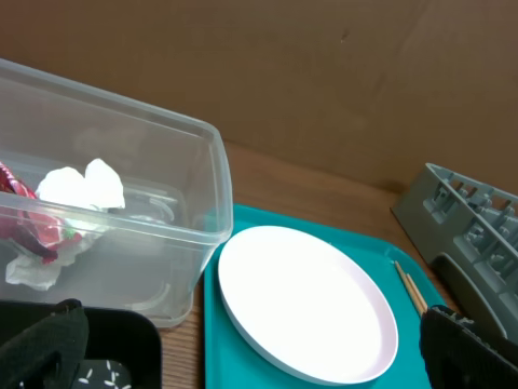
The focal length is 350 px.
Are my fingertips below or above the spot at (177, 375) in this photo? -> above
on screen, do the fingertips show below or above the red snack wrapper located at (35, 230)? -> below
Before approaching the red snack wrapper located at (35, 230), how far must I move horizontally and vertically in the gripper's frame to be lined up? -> 127 mm left / 35 mm down
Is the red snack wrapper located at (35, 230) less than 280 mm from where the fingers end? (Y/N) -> Y
